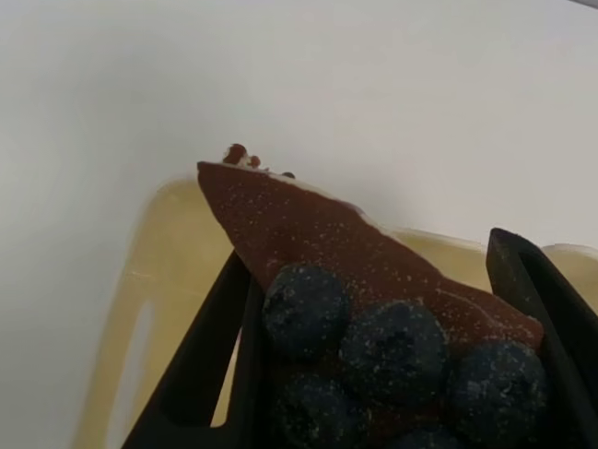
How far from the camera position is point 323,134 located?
0.289 meters

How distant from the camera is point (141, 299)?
0.265m

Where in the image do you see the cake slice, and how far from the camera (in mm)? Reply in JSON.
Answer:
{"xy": [334, 240], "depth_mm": 112}

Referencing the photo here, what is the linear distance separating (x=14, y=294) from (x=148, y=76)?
4.72 inches

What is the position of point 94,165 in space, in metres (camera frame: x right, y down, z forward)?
(-0.095, -0.027, 0.285)

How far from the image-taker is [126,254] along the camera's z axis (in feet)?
0.890

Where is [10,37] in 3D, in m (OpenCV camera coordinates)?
(-0.142, -0.092, 0.307)

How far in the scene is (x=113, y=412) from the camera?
0.249 metres

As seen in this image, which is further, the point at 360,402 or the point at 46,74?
the point at 46,74

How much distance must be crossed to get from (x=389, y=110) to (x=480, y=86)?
49 mm

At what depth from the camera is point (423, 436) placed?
0.092 m

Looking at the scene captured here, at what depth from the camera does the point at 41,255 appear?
0.890 ft

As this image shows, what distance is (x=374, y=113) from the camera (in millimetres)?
293

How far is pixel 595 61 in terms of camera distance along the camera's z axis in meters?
0.300

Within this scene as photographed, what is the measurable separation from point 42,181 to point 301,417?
9.00 inches

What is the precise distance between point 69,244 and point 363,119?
0.149m

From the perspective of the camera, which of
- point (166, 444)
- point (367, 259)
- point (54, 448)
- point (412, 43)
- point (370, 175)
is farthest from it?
point (412, 43)

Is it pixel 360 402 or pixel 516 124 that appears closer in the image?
pixel 360 402
